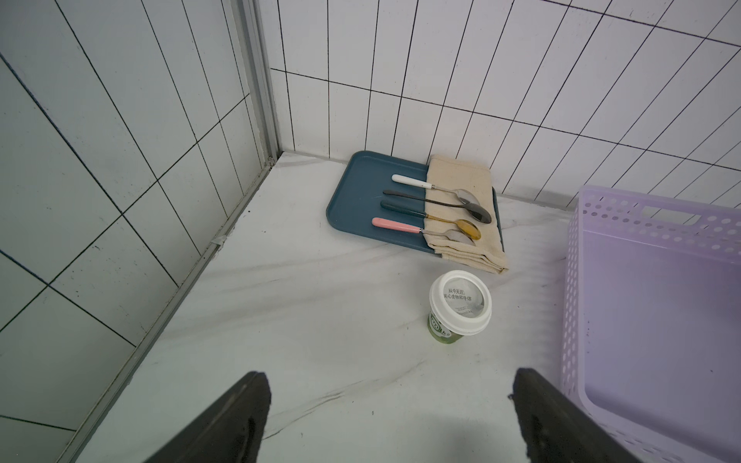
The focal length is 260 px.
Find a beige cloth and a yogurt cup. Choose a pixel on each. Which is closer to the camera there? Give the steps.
Beige cloth: at (451, 174), depth ≈ 53.3 cm
Yogurt cup: at (459, 317), depth ≈ 27.8 cm
Comparison: 27.8 < 53.3
Closer to the camera: yogurt cup
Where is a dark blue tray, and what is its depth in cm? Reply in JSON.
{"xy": [353, 208], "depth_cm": 46.5}
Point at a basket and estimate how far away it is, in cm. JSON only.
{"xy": [652, 357], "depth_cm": 33.4}
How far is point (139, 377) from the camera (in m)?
0.267
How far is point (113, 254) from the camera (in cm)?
28.0
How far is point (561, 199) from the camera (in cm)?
58.2
